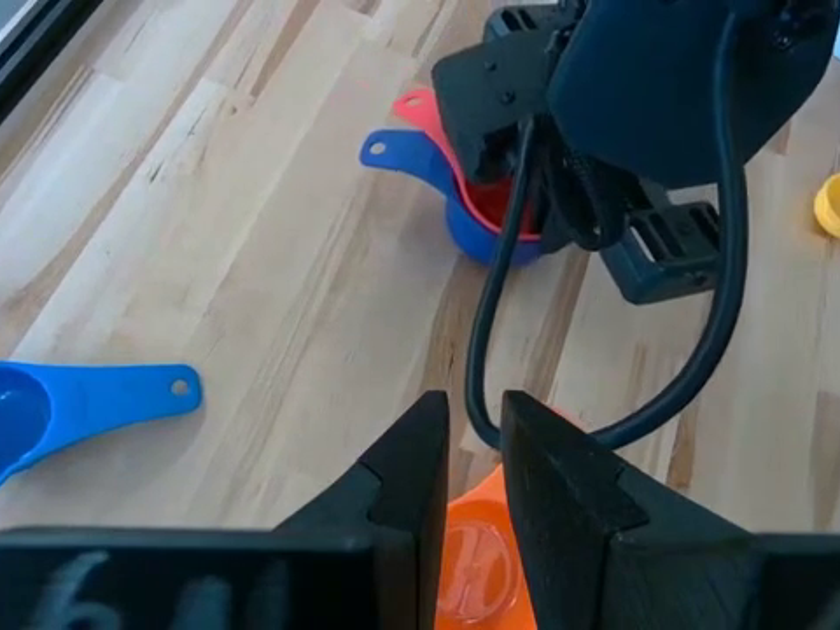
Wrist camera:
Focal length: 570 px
[request] Is moving up or moving down in the wrist cam view what aims the gripper at the orange measuring cup seen at (482,595)?
[reply] Down.
[request] For alignment with the orange measuring cup seen at (482,595), is a rightward move of the end effector required? Yes or no?
[reply] yes
[request] The small blue cup seen at (7,412) on the left side of the tool? Yes or no?
[reply] yes
[request] Measured only along the gripper's pointing direction, how far away from the fingertips is the small blue cup seen at (7,412)? In mm, please.
[reply] Close to 178mm.
